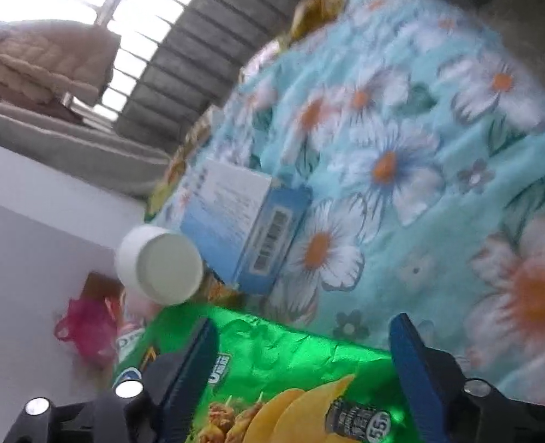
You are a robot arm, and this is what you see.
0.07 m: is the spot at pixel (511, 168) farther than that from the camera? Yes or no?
Yes

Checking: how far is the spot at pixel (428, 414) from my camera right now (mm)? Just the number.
70

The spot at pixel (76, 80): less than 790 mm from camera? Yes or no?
No

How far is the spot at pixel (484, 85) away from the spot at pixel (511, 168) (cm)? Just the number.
5.4

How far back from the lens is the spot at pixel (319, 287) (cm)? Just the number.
17.4

